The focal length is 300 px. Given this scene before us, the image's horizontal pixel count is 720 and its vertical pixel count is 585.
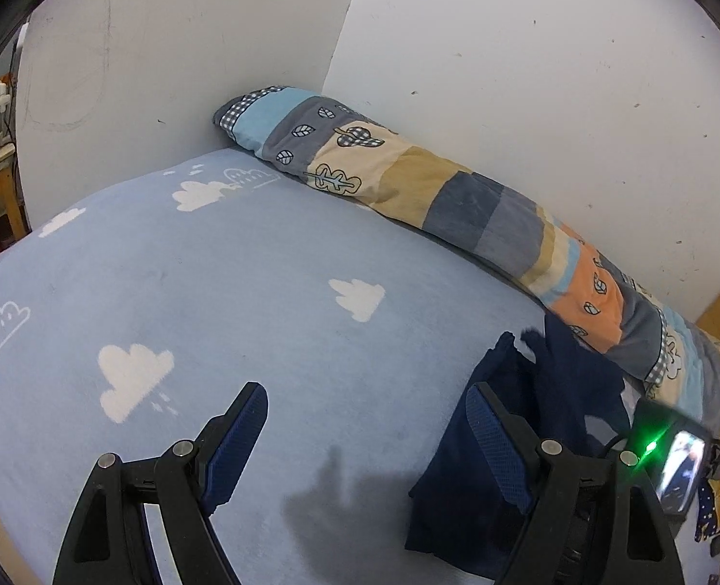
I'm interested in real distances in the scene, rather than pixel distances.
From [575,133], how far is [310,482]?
3.711 ft

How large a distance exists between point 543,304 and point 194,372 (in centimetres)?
60.3

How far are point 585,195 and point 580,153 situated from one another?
0.152m

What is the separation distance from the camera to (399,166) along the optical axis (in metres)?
0.562

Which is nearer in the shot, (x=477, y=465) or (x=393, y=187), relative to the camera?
(x=477, y=465)

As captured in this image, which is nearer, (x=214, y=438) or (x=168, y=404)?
(x=214, y=438)

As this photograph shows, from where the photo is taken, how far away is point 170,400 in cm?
22.2

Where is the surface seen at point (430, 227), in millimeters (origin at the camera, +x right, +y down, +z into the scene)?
(138, -128, 566)

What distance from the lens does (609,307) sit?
18.04 inches

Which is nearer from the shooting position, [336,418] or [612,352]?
[336,418]

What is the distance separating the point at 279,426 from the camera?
0.792ft

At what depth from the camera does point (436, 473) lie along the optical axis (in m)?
0.225

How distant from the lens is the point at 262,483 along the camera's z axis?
19.7cm

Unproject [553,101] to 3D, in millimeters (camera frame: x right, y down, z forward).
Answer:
(623, -638, 674)

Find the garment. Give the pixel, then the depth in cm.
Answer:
(467, 489), 21.1 cm

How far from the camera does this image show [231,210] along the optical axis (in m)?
0.483

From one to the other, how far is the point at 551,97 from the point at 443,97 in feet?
1.237

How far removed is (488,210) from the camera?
0.515m
